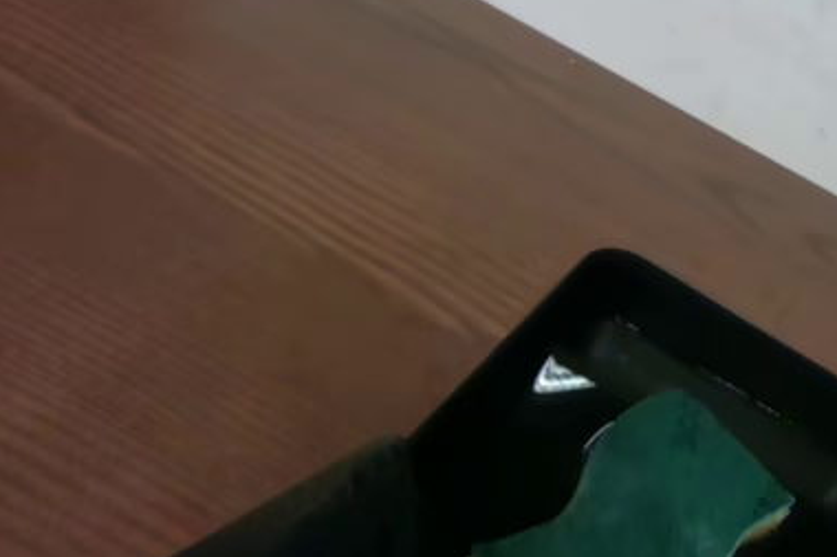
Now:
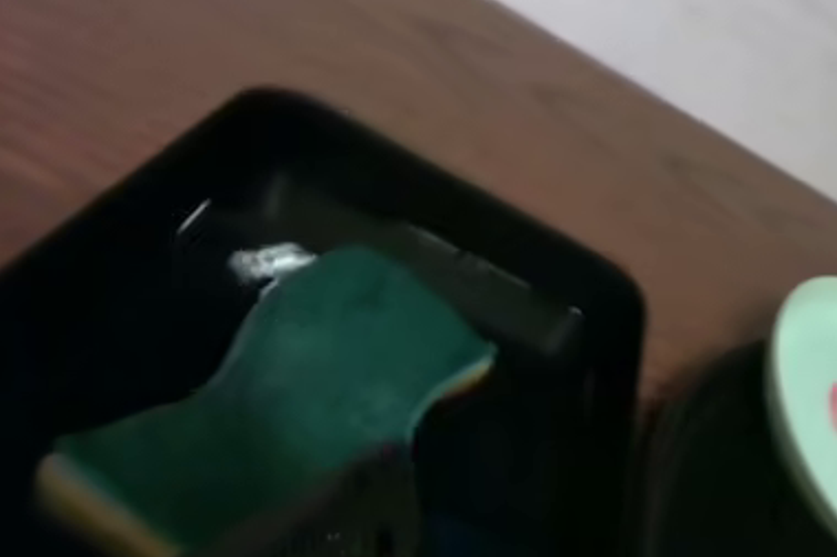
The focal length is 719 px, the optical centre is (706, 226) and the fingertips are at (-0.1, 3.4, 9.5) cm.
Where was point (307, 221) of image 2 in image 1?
[629, 362]
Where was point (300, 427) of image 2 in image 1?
out of view
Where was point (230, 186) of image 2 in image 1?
[574, 333]
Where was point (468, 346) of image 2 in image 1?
[769, 494]
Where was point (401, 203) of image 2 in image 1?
[703, 350]
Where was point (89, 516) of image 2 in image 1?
out of view
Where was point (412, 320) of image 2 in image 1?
[721, 465]
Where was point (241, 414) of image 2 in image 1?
[592, 541]
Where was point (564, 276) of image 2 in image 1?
out of view
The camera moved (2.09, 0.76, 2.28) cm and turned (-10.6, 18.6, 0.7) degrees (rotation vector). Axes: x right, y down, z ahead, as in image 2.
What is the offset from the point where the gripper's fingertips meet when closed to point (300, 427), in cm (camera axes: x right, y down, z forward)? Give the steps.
Same point in image 1: out of view, so can't triangulate
Estimated depth ≈ 21.0 cm
Right of the camera ≈ -12.0 cm
Down from the camera ≈ 6.0 cm
Offset = (right, down, depth) - fingertips = (-12.0, 6.0, 21.0) - (-0.1, 3.4, 9.5) = (-11.9, 2.6, 11.5) cm
Between the fingers? no
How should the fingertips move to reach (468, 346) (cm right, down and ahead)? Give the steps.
Same point in image 1: (769, 494)
Lens distortion: small
Without the rotation = (769, 494) rotated by (10.6, -18.6, -0.7) degrees = (537, 355)
Parallax in x = 537 - 468 = 69 px
Pixels from centre = 537 - 706 = -169 px
Depth = (focal length * move right - pixels from centre * move ahead) / parallax = (719 * 2.09 - (-169) * 2.28) / 69 = (1502.71 - (-385.32)) / 69 = 1888.03 / 69 = 27.4 cm
Right of the camera = (x - centre x) * depth / focal length = (468 - 706) * 27.4 / 719 = -9.1 cm
Down from the camera = (y - centre y) * depth / focal length = (346 - 226) * 27.4 / 719 = 4.6 cm
Offset = (right, down, depth) - fingertips = (-9.1, 4.6, 27.4) - (-0.1, 3.4, 9.5) = (-9.0, 1.2, 17.9) cm
Between the fingers? no
